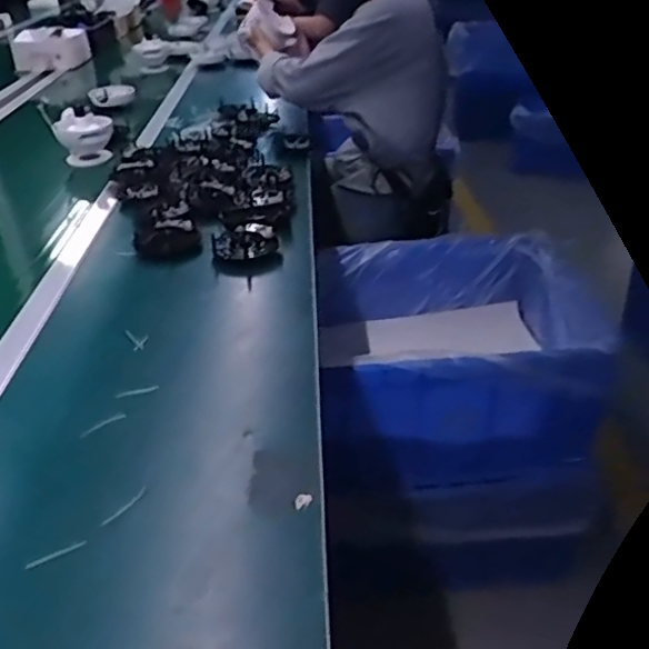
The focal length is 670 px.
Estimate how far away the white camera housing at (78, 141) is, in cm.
136.5
